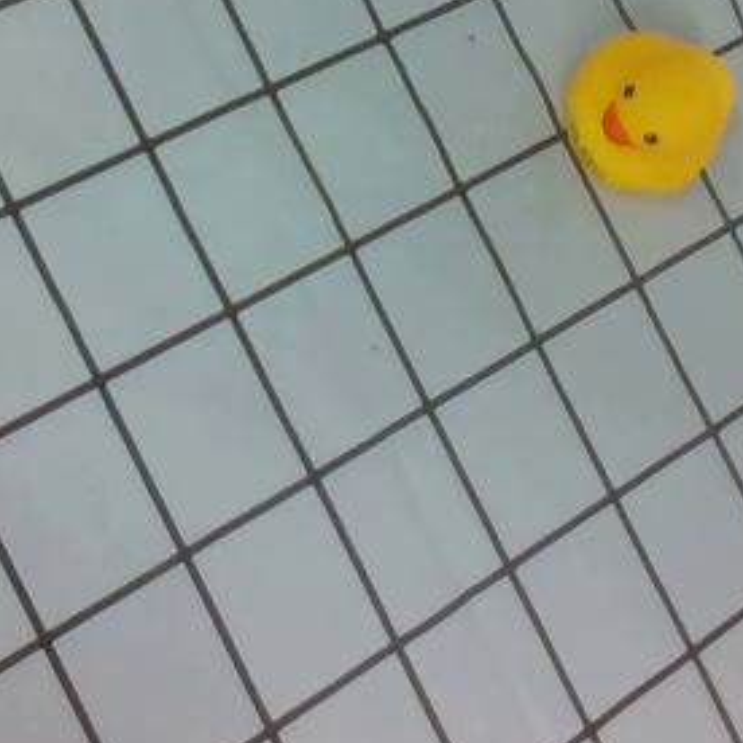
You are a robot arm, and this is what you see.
Query: Between the yellow duck @ (644, 106) and the image centre, which has the smaller pixel x-coordinate, the centre or the object?
A: the centre
B: the object
Result: A
Query: Would the yellow duck @ (644, 106) mostly fit inside a crop of the image's right half?
A: no
B: yes
Result: B
